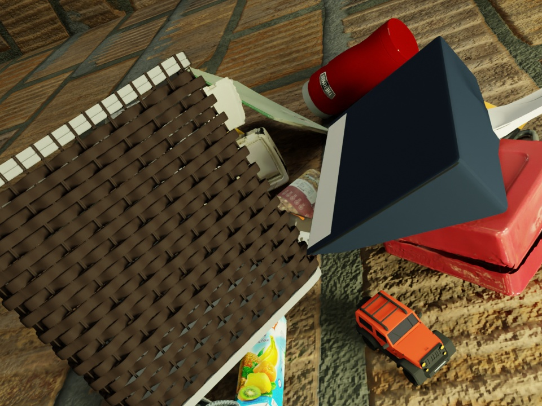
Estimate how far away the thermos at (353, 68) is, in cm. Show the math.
Opposite edges: (308, 108), (409, 29)
Real size parallel to the image plane ≈ 21.8 cm
Size in the image = √((409 - 308)² + (108 - 29)²) = 128 px
Focal length ≈ 520 px
Depth = focal length · real size / size in the image = 520 · 21.8 / 128 = 88.6 cm
